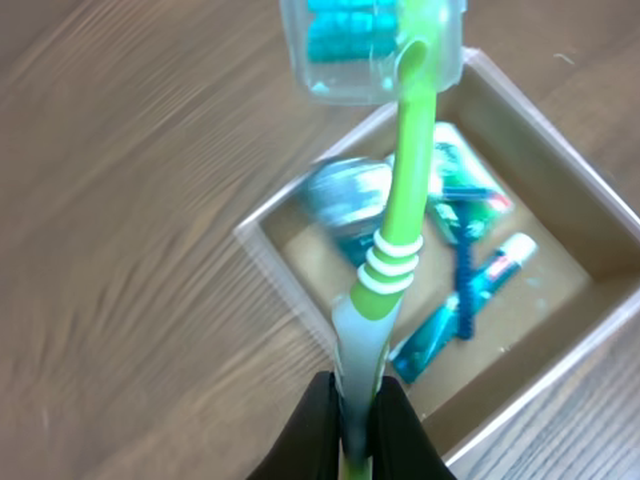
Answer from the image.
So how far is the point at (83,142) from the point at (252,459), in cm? About 32.1 centimeters.
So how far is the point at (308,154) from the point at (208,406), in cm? About 22.7 centimeters.
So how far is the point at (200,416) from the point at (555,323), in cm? About 28.9 centimeters.
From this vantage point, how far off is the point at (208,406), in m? About 0.359 meters.
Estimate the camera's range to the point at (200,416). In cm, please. About 35.9 centimeters.
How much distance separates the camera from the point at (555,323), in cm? About 31.0 centimeters.
